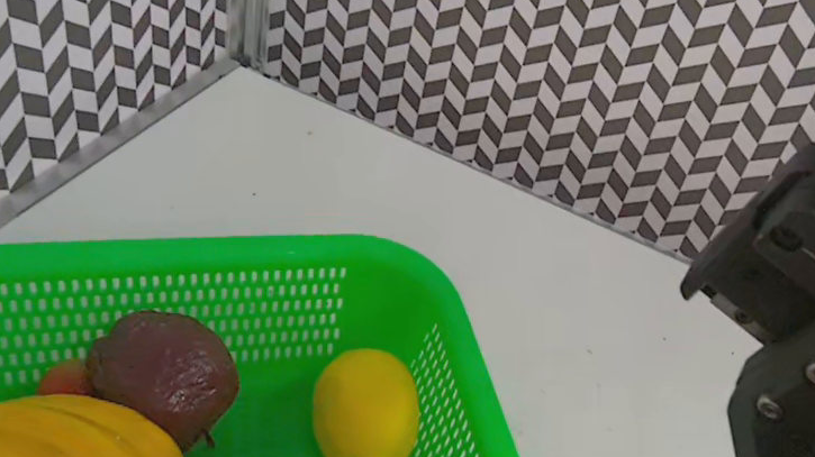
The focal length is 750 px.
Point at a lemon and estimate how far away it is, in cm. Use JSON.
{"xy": [363, 387], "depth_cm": 47.0}
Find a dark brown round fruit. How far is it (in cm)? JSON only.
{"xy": [161, 364], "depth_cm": 42.9}
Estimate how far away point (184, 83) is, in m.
0.79
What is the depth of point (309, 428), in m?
0.50
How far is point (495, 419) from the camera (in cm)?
43.5
